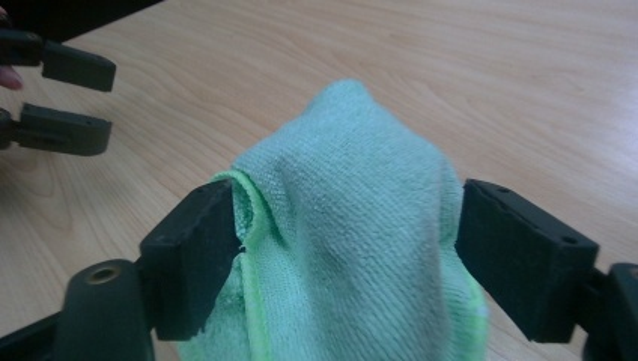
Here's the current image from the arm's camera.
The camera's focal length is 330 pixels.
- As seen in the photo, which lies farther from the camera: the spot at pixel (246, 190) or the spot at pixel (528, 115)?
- The spot at pixel (528, 115)
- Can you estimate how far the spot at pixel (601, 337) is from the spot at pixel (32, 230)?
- 258 mm
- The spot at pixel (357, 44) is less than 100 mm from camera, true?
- No
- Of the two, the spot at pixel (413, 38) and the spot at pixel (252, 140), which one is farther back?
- The spot at pixel (413, 38)
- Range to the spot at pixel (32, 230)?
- 192 mm
